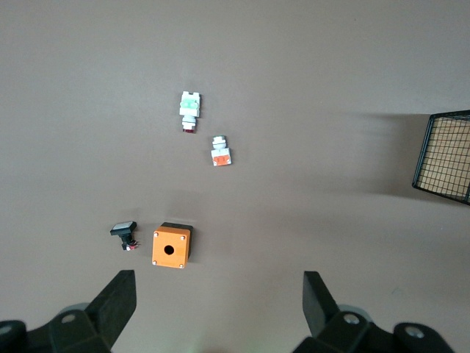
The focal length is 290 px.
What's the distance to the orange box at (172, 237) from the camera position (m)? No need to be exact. 0.60
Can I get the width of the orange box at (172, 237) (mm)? 79
